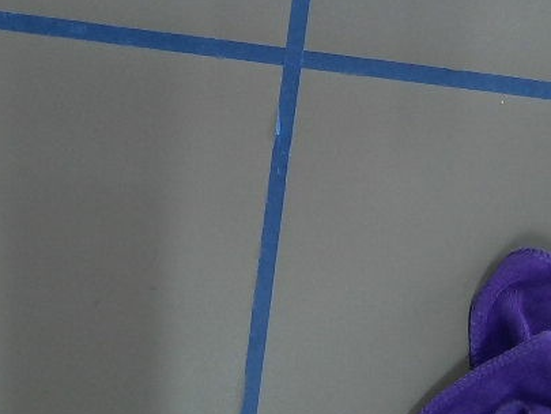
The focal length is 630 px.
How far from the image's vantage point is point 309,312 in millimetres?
362

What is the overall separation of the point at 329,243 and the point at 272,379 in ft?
0.279

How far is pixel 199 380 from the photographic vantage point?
36.3cm

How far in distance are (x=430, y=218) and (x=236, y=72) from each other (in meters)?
0.138

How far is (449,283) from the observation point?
36.4cm

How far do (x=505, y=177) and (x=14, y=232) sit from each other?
28.0 cm

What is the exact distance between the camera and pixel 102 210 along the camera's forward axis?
0.353 meters

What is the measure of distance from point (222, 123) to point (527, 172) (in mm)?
176

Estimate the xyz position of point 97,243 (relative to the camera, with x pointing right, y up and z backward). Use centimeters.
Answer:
(-10.0, -2.0, -35.4)

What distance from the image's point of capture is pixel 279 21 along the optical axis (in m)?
0.348

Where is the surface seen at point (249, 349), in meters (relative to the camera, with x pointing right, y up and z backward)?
(-0.015, -0.081, -0.362)

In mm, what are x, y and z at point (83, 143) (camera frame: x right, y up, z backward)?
(-107, 35, -350)

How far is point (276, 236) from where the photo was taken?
358 mm

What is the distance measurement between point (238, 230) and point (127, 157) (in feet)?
0.246

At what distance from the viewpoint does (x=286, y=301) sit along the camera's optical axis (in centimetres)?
36.1

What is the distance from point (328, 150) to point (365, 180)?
27 mm

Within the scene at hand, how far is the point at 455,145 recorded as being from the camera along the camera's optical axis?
35.7 cm

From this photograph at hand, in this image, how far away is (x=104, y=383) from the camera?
0.361 metres
